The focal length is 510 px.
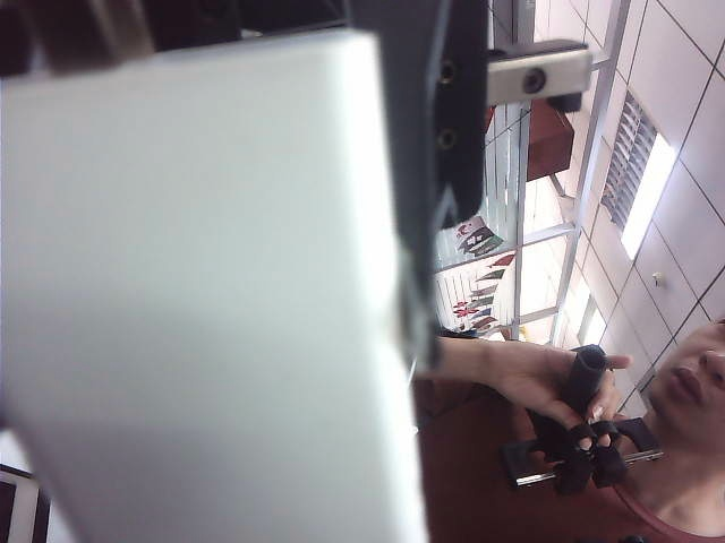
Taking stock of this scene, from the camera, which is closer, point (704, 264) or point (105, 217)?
point (105, 217)

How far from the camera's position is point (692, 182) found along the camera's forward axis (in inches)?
85.12

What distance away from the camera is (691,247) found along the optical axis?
2.30 metres

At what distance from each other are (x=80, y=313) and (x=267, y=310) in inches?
0.89

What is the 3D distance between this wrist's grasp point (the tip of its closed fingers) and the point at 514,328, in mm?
3751

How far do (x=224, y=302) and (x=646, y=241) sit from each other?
116.85 inches

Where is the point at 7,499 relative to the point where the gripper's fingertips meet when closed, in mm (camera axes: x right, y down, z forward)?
(-381, 205, 453)

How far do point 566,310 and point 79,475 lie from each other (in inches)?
155.29

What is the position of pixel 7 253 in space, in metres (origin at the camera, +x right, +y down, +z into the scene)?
(-0.044, -0.002, 0.062)

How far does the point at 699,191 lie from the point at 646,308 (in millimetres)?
918

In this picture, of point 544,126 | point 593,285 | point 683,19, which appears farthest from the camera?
point 593,285

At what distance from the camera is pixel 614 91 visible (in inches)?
100.14

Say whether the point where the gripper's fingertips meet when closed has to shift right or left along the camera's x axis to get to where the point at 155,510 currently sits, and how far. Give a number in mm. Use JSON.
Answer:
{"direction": "left", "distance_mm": 22}

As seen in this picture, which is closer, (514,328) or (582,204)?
(582,204)

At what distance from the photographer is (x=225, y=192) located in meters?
0.06

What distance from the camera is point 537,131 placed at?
8.837 ft

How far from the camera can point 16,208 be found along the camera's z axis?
2.39 inches

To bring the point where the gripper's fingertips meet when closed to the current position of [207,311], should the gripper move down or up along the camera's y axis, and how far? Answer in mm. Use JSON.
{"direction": "up", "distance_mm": 33}

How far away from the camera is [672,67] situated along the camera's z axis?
2.07m

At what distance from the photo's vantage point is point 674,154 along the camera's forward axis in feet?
7.32

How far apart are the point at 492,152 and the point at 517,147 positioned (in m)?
0.11

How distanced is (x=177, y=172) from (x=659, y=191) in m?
2.75

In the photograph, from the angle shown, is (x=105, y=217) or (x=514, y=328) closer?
(x=105, y=217)

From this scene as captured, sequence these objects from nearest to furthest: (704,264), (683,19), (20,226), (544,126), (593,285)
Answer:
(20,226) → (683,19) → (704,264) → (544,126) → (593,285)

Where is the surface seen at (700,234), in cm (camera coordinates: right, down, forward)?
(140.1, -16.1, 221.0)

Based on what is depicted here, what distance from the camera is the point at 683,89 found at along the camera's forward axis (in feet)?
6.70

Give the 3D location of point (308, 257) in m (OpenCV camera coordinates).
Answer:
(-0.008, -0.002, 0.066)
